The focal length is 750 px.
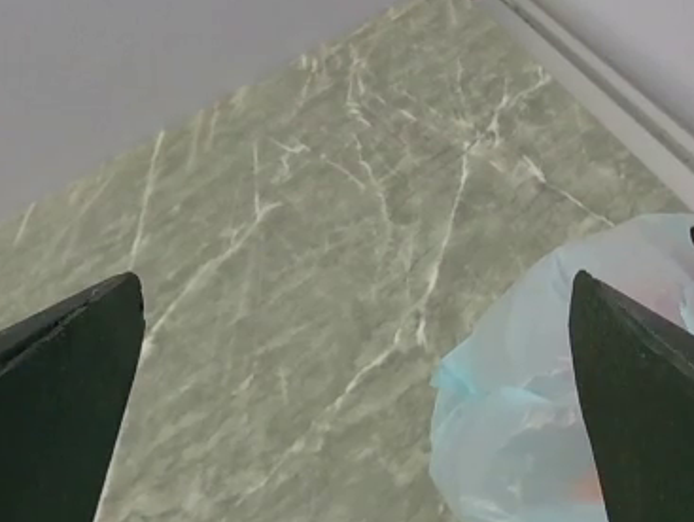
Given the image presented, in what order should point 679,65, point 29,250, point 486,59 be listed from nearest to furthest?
point 679,65 → point 486,59 → point 29,250

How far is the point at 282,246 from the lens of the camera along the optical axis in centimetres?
56.7

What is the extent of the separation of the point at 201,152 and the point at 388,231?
244 mm

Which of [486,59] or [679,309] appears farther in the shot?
[486,59]

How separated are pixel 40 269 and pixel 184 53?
0.785ft

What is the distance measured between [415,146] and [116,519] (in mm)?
332

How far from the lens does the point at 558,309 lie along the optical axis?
28.4cm

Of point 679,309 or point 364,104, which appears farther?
point 364,104

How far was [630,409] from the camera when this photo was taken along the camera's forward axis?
0.11 meters

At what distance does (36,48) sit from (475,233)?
1.436 ft

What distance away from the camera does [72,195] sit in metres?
0.74

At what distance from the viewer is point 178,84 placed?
724 mm

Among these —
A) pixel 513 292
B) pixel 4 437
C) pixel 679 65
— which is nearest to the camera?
pixel 4 437

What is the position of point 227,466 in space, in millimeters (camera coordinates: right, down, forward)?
(-72, 124, 464)

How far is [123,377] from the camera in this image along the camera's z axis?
0.14 metres

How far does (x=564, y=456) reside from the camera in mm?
256

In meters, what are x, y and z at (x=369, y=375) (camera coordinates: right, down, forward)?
(0.014, 0.069, 0.462)

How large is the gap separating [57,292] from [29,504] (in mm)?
575

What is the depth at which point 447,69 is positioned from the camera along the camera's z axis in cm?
62.3

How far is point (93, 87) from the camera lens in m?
0.70

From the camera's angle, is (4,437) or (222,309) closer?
(4,437)

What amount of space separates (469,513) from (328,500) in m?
0.16

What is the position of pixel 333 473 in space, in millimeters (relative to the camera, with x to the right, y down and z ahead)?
(-7, 120, 431)
